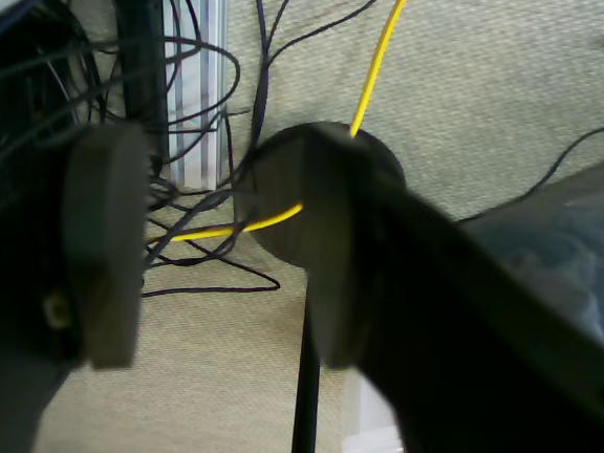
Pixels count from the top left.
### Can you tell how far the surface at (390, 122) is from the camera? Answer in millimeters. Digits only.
678

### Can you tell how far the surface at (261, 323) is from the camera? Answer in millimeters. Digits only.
934

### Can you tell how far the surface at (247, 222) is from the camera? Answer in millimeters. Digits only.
750

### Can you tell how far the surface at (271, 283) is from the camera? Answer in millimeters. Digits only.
875

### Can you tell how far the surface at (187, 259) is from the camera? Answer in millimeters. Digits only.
853

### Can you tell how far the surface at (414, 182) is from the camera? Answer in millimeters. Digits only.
725

